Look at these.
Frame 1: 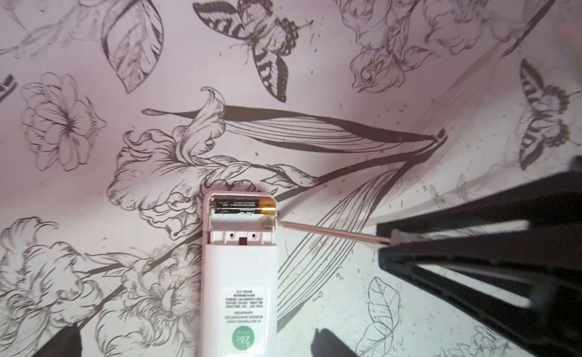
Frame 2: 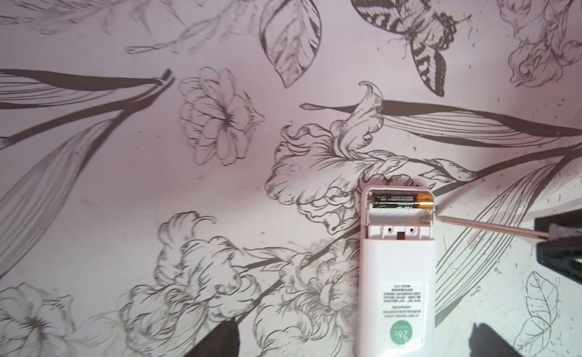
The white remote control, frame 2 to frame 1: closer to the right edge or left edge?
Left edge
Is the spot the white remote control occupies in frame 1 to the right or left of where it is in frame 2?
Left
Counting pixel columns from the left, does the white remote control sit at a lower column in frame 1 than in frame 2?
Yes
